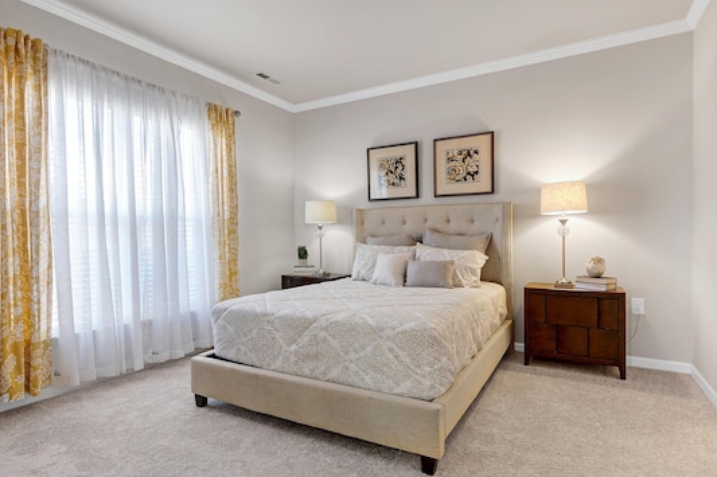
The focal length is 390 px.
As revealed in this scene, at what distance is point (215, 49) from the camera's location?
3504 millimetres

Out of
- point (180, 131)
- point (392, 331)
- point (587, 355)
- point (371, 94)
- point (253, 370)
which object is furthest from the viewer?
point (371, 94)

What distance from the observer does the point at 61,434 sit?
7.56 feet

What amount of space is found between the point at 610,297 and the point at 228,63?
3.94 meters

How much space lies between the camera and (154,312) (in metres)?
3.36

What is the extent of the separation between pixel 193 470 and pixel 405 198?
3.14 meters

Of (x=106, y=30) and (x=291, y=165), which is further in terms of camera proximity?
(x=291, y=165)

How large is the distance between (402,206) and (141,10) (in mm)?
2814

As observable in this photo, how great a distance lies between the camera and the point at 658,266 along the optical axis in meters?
3.08

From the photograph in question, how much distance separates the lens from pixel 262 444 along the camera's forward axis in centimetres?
214

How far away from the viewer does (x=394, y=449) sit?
80.9 inches

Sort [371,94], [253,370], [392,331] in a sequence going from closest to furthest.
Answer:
[392,331], [253,370], [371,94]

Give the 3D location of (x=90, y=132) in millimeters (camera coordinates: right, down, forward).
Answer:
(-1992, -794, 2986)

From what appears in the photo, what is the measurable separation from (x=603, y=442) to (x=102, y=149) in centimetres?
384

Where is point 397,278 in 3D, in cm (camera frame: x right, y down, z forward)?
(35, 35, 335)

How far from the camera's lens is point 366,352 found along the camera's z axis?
2012 millimetres

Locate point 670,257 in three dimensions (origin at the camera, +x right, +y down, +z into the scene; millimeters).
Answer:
(2527, 153, 3031)

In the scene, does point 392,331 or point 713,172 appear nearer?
point 392,331

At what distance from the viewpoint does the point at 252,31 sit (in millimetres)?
3192

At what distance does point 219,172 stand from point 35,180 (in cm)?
155

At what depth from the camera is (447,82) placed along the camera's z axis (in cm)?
399

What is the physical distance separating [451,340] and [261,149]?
11.2ft
